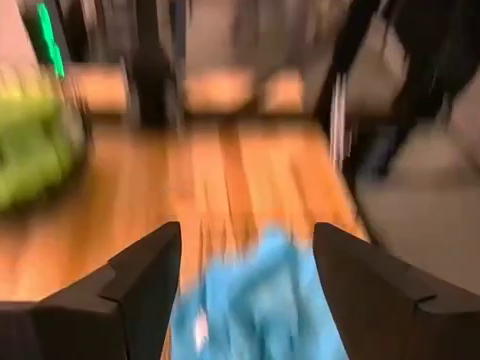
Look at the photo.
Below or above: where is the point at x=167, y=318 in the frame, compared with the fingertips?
below
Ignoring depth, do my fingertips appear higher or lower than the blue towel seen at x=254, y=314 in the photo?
higher
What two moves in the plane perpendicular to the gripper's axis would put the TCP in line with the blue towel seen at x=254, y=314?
1.0 inches to the right and 8.0 inches down
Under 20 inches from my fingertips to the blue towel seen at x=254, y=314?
yes
